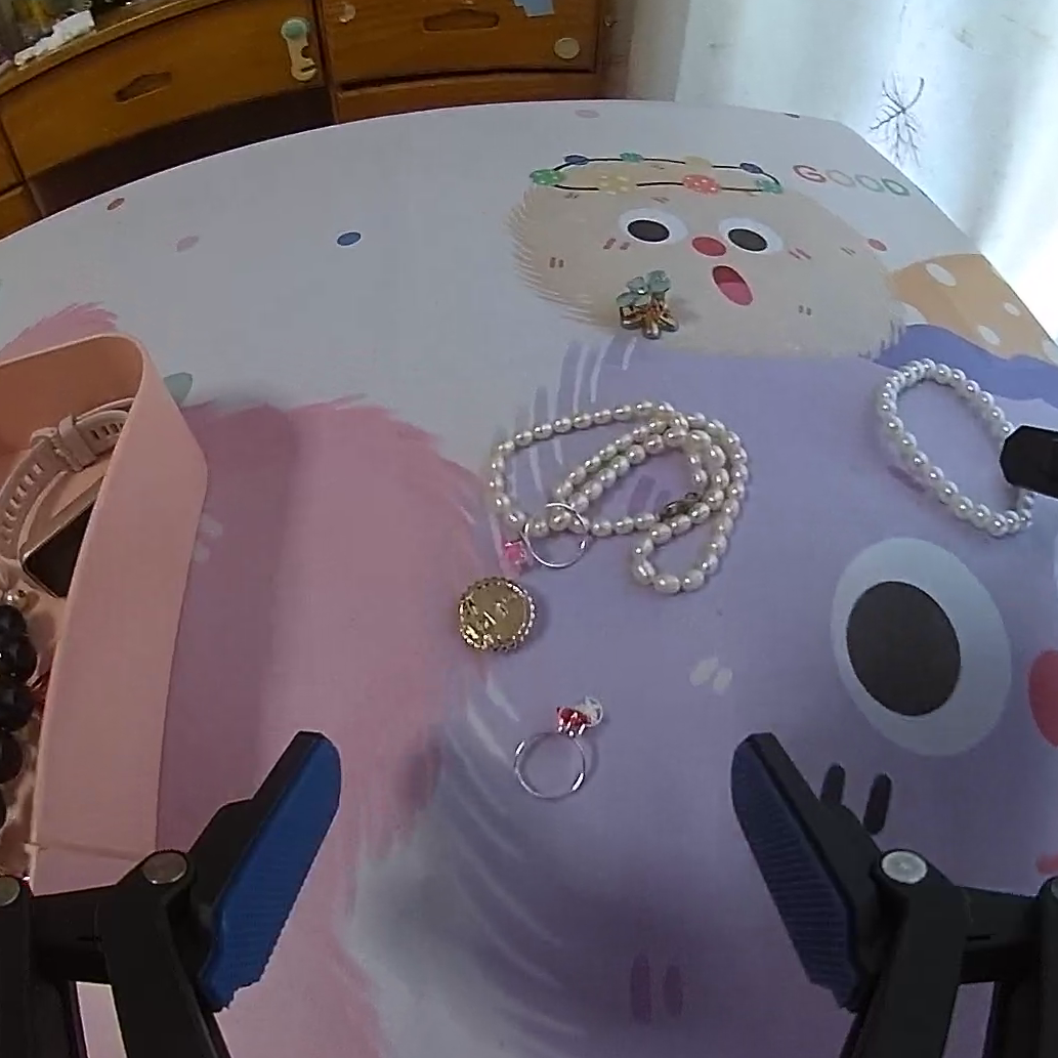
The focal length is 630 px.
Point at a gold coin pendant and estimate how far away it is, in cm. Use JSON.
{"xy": [496, 617], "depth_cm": 15.7}
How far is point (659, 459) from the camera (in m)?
0.185
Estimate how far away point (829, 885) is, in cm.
7.0
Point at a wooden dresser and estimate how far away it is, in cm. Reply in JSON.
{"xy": [309, 53], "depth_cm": 55.5}
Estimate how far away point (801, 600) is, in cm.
16.4
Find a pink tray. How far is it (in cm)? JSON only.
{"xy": [124, 575], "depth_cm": 13.0}
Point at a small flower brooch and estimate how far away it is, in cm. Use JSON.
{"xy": [648, 305], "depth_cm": 20.6}
